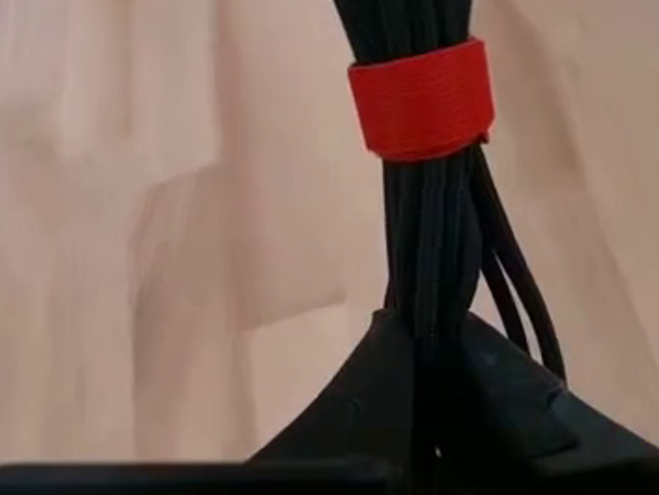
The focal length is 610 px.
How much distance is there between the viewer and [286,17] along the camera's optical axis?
0.281m

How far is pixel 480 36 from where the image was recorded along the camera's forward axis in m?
0.238

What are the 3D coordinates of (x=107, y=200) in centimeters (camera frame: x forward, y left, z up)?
(28.0, 10.0, 2.1)

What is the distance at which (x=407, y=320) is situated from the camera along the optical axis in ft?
0.307

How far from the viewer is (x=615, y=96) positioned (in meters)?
0.208

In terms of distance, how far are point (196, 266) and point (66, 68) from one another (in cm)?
15.5

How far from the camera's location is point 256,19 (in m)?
0.288

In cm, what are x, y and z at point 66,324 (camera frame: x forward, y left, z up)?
(26.2, 11.0, -3.2)

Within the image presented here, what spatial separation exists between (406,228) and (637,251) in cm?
12.9

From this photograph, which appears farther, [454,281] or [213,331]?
[213,331]

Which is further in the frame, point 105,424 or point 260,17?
point 260,17

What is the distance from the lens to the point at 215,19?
0.979 ft

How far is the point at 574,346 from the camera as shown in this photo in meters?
0.184

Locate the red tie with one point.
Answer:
[419, 99]

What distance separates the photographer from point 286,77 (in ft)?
0.879

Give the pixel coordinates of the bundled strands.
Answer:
(424, 290)

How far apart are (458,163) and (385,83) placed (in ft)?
0.052

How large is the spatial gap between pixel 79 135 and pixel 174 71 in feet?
0.186

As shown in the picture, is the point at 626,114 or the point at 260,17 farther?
the point at 260,17
